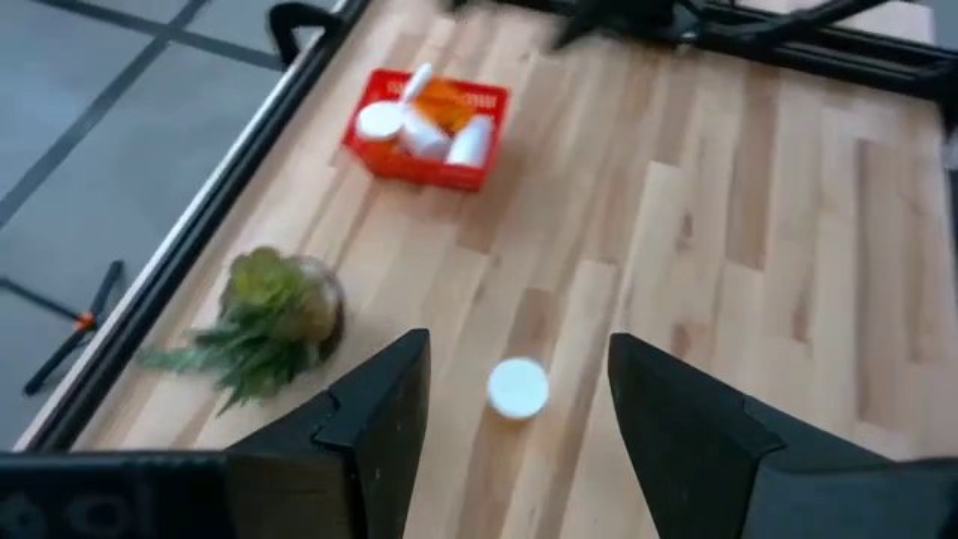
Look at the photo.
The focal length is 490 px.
Question: Specify the displacement of the fingertips to the basket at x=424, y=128, resolved along the gripper's left-right, up-down and forward-back axes. I need it in meters.
Answer: 0.070 m to the left, then 0.027 m up, then 0.414 m forward

Question: How far in the gripper's pointing direction does the upright bottle lie beyond the fingertips? I need it in meters.
Answer: 0.218 m

Question: To point my fingers straight at the upright bottle, up or down in my image?
Answer: Down

